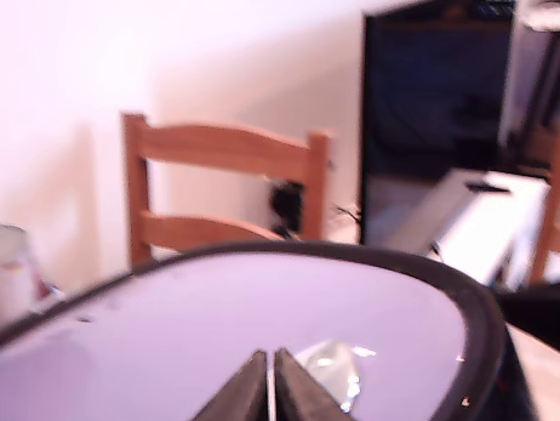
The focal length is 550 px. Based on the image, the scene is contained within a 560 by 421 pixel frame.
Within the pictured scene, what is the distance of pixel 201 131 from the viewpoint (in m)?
0.732

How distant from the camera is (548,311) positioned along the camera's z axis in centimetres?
36.8

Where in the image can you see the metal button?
(332, 370)

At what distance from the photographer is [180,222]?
78.8cm

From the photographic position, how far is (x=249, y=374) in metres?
0.113

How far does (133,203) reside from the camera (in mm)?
807

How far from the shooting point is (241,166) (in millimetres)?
724

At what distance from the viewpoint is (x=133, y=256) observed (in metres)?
0.838
